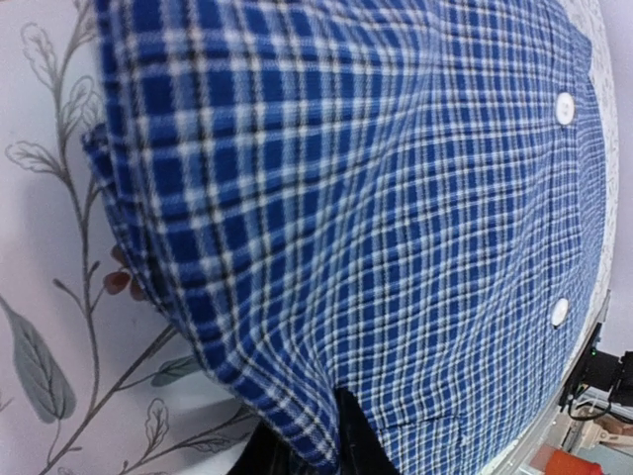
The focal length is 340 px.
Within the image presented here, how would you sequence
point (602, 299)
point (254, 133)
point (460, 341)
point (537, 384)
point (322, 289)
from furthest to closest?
point (602, 299) > point (537, 384) > point (460, 341) > point (322, 289) > point (254, 133)

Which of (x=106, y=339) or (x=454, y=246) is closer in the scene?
(x=106, y=339)

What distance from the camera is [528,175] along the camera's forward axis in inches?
3.88

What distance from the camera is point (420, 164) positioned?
0.083m

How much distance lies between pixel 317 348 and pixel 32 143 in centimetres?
8.1

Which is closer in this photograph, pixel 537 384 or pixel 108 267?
pixel 108 267

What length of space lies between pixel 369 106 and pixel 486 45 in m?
0.058

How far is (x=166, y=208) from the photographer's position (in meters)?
0.048

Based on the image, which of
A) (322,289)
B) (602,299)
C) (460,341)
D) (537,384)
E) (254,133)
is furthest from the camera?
(602,299)

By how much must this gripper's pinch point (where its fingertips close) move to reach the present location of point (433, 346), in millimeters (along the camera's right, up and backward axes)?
(37, 17, -2)

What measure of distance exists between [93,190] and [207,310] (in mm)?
37

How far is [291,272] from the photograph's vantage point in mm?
64

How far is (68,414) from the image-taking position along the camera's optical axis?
61 mm

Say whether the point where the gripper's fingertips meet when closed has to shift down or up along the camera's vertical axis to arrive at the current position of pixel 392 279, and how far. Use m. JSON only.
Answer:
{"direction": "up", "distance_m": 0.040}

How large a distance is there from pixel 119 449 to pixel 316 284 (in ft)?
0.236

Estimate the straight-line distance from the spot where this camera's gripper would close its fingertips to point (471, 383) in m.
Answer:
0.060

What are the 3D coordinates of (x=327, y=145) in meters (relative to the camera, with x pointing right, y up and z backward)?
(0.003, 0.015, -0.058)

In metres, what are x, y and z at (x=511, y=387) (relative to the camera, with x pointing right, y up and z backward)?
(0.085, -0.066, -0.117)

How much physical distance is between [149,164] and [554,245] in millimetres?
142

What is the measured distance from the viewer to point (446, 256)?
9.0 cm

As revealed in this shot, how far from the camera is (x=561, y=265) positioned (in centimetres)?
11.8

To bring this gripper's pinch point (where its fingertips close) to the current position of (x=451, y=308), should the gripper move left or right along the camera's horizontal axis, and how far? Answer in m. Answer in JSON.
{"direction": "right", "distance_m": 0.041}

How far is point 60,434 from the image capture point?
5.9 centimetres

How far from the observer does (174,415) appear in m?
0.077

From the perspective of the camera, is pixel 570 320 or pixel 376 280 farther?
pixel 570 320

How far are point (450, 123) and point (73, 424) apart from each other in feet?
0.423

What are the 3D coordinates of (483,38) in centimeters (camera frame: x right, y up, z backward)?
(5.1, 5.9, -8.2)
